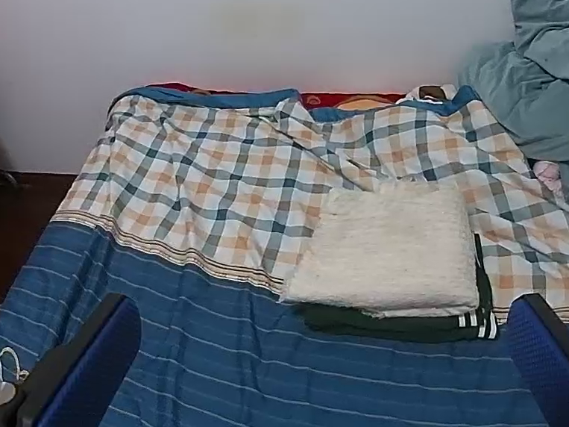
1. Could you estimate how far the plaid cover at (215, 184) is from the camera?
About 111 cm.
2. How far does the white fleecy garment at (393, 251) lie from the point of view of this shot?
Around 84 cm.
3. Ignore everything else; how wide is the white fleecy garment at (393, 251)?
Around 32 cm across.
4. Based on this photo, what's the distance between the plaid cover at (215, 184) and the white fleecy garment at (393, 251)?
The distance is about 49 cm.
